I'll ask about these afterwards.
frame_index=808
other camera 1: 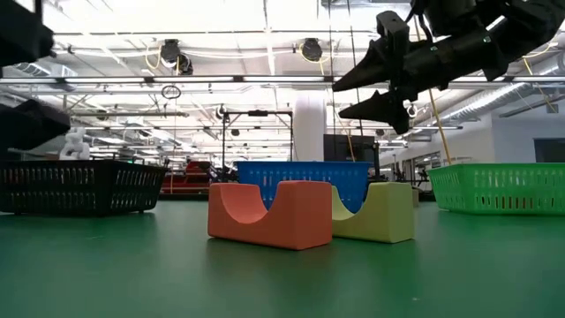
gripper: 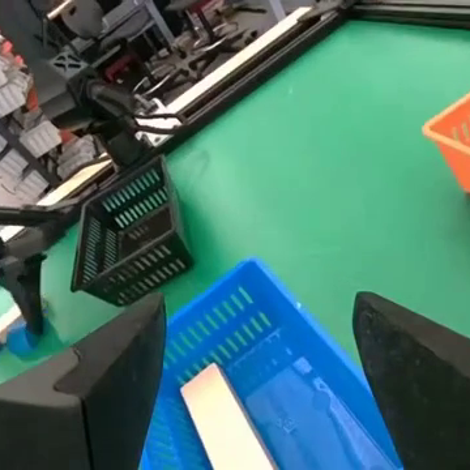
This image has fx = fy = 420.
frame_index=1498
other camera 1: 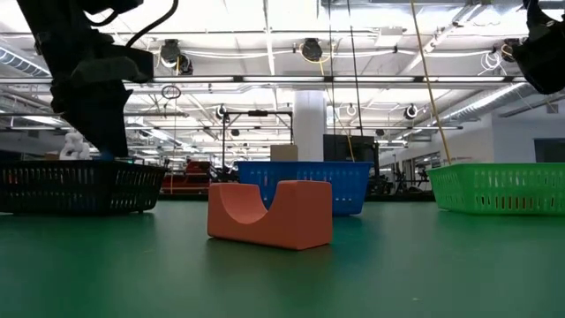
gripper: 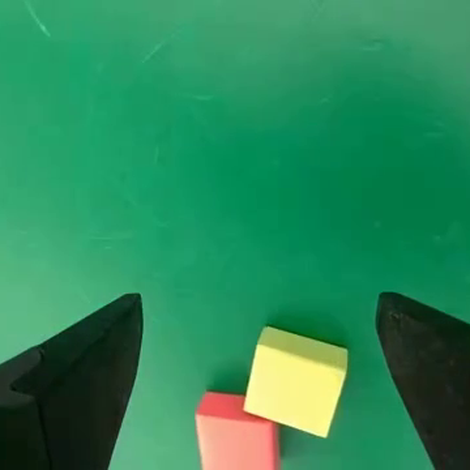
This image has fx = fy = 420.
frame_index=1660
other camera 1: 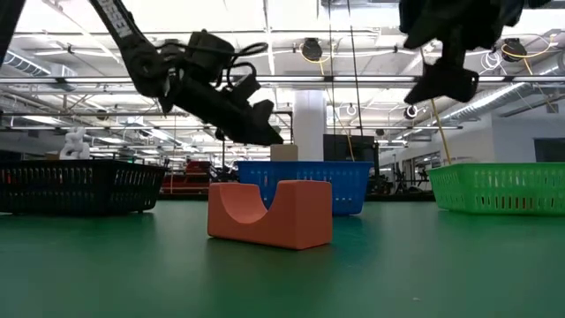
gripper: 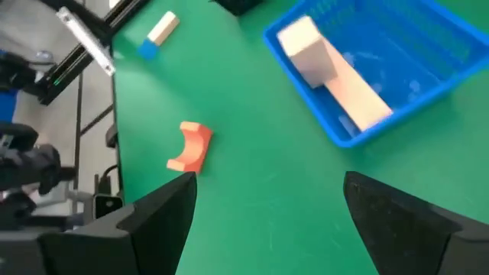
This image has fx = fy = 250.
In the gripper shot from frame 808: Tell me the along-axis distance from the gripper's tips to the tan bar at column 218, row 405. Approximately 9.9 cm.
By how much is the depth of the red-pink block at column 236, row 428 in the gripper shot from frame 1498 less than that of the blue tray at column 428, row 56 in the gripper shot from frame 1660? 3.9 cm.
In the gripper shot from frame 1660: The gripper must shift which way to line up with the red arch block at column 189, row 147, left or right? Left.
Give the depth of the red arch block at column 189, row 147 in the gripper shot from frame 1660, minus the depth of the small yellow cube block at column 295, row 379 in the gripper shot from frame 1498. 16.4 cm.
